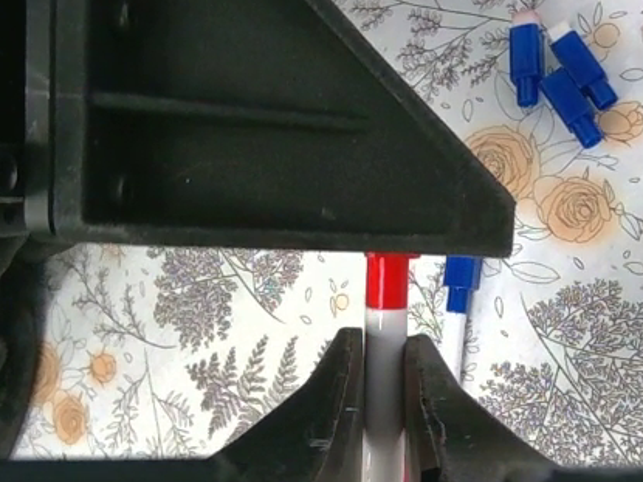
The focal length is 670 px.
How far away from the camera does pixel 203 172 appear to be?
12.7 centimetres

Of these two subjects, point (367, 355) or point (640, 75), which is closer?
point (367, 355)

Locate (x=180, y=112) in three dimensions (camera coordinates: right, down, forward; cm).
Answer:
(-2.4, -2.2, 11.8)

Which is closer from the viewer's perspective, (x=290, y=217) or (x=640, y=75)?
(x=290, y=217)

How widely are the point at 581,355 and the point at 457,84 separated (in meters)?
0.13

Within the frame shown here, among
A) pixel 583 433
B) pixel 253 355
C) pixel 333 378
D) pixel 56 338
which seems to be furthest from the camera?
pixel 56 338

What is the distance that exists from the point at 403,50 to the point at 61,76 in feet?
0.77

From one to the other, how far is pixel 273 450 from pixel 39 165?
0.06 meters

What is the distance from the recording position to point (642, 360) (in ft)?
0.80

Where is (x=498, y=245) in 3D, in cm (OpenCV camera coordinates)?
(3.5, 0.1, 12.9)

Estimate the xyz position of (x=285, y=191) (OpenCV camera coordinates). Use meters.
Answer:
(-0.006, -0.009, 0.128)

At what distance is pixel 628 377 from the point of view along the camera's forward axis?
0.803ft

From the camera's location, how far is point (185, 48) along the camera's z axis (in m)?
0.12

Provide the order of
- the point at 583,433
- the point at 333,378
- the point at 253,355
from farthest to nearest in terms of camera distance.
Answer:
1. the point at 253,355
2. the point at 583,433
3. the point at 333,378

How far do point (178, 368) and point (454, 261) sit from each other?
16.9cm

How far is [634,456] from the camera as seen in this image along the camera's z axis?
23.9 cm

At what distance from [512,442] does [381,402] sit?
0.170ft

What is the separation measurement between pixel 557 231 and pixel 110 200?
200 mm

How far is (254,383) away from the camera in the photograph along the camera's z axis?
1.105 ft

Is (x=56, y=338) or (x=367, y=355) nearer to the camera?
(x=367, y=355)

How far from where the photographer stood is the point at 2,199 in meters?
0.11

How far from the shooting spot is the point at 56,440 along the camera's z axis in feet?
1.33

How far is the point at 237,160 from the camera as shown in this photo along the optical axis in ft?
0.42
